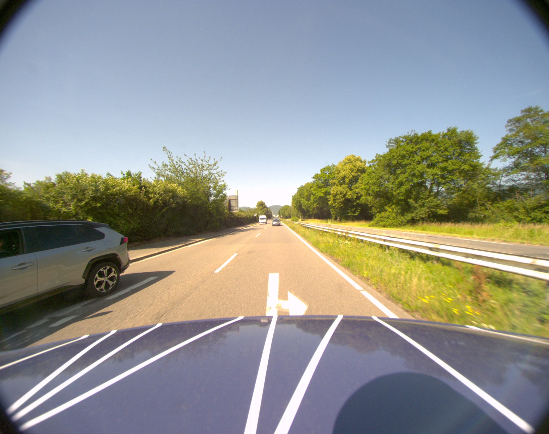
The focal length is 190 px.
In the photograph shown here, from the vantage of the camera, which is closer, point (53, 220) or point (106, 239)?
point (106, 239)

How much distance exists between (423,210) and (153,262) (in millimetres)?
26952

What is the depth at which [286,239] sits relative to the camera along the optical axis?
19.3 meters

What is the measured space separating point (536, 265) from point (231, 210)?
34.1m

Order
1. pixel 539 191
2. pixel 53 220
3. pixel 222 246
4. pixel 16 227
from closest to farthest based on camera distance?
1. pixel 16 227
2. pixel 53 220
3. pixel 222 246
4. pixel 539 191

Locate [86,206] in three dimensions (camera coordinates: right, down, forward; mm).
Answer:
(-8824, -592, 9020)

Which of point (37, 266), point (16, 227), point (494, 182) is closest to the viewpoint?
point (37, 266)

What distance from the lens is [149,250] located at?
440 inches

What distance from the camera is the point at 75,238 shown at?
456 centimetres

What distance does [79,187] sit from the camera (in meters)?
8.88

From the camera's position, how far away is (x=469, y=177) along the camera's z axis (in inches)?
799

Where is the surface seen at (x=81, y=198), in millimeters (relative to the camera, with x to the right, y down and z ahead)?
(-8898, -971, 8852)

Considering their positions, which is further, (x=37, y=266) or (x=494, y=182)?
(x=494, y=182)

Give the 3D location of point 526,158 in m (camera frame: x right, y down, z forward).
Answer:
(26.13, -6.34, 20.08)

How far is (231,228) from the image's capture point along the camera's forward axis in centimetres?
3273

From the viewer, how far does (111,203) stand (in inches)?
391

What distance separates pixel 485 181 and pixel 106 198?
31.5 metres

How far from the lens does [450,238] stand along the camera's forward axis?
59.0ft

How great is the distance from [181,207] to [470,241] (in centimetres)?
2451

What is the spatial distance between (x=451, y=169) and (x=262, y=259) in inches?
965

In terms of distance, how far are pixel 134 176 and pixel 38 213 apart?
23.3 feet

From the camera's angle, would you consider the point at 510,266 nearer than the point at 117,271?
No

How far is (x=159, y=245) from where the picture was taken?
1309 cm
